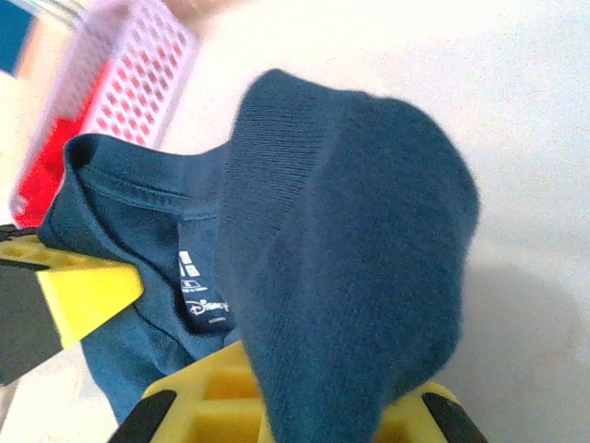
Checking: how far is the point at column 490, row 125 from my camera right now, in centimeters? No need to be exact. 19 cm
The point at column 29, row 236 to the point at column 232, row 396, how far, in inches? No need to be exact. 6 in
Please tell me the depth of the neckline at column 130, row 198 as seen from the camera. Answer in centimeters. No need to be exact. 16 cm
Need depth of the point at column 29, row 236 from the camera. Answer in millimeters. 176 mm
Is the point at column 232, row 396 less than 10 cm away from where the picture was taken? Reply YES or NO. YES
